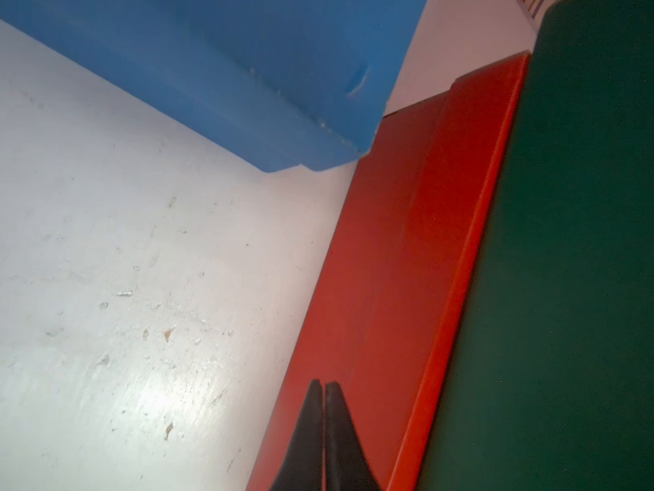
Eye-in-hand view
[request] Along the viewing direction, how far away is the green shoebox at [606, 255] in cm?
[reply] 8.7
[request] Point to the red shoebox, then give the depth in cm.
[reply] [402, 255], 14.9cm
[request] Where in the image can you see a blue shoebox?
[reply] [267, 84]
